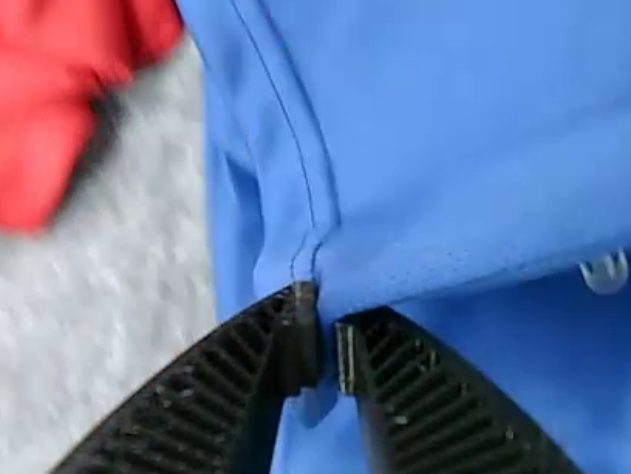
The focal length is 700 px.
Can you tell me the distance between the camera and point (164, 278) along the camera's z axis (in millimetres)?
191

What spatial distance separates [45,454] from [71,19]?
115mm

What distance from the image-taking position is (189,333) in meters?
0.191

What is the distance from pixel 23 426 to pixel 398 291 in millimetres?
125

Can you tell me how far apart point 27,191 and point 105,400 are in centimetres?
5.9

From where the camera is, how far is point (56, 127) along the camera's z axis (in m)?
0.176

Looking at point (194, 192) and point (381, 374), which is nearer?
point (381, 374)

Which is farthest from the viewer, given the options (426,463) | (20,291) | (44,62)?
(20,291)

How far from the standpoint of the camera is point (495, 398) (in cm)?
9.6

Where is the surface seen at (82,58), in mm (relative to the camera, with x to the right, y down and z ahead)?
(-56, -43, 169)

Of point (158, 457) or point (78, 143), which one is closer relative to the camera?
point (158, 457)

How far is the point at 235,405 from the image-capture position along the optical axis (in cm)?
9.8

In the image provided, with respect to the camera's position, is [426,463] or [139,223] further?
[139,223]

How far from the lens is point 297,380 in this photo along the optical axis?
0.393ft

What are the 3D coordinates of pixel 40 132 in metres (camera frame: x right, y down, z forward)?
(-0.067, -0.026, 0.175)

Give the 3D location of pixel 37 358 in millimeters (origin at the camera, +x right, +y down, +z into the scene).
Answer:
(-75, 32, 198)

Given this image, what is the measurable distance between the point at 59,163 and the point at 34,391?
64mm

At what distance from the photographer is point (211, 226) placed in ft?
0.610

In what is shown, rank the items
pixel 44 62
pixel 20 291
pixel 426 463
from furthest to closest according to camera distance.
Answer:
pixel 20 291
pixel 44 62
pixel 426 463

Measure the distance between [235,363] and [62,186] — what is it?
0.110m

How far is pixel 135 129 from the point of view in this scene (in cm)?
19.2

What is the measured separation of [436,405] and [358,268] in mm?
37

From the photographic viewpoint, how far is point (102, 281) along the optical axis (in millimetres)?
194
